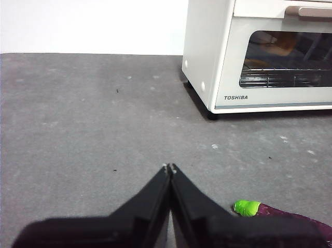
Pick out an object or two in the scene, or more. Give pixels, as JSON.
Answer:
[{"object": "cream-white oven", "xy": [259, 54]}]

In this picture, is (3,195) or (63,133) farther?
(63,133)

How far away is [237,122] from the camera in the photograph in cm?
43.0

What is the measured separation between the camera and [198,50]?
16.98 inches

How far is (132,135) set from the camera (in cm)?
37.5

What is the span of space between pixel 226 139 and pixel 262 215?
161 millimetres

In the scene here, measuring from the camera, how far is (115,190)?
278mm

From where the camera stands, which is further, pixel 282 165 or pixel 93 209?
pixel 282 165

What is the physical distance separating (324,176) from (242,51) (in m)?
0.208

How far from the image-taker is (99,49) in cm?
72.1

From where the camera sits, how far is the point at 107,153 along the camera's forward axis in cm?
33.2

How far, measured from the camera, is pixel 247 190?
0.956ft

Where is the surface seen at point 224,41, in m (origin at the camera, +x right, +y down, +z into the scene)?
(0.078, -0.118, 0.334)

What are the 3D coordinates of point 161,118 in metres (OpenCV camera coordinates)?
(-0.015, -0.011, 0.425)

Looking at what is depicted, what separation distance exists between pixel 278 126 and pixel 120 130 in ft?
0.913

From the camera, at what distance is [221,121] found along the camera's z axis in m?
0.430

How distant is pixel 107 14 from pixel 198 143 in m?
0.512

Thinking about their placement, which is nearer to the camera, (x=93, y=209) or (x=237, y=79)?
(x=93, y=209)
